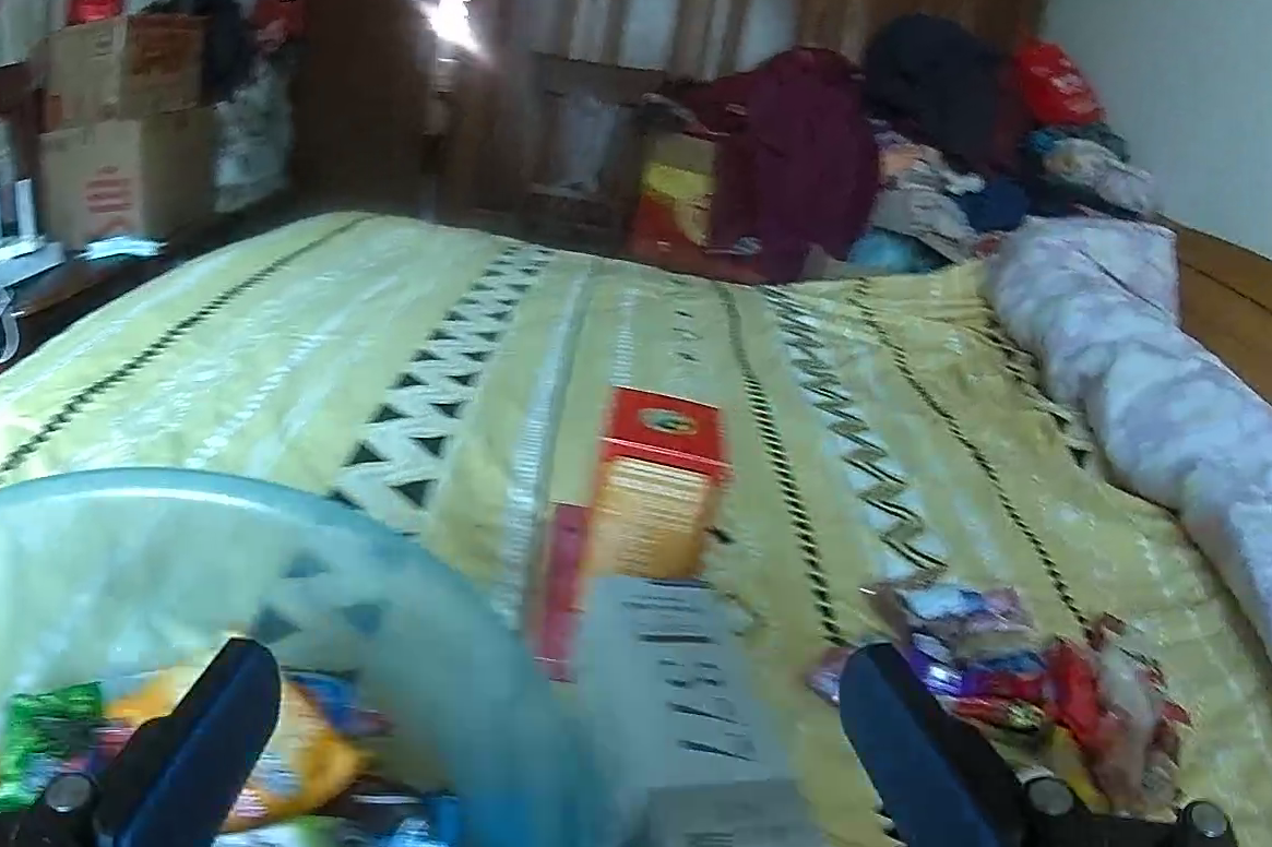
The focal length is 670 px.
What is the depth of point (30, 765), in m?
0.209
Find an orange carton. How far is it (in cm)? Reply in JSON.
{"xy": [666, 470], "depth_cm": 37.3}
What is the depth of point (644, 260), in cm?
174.9
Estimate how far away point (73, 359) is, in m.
0.601
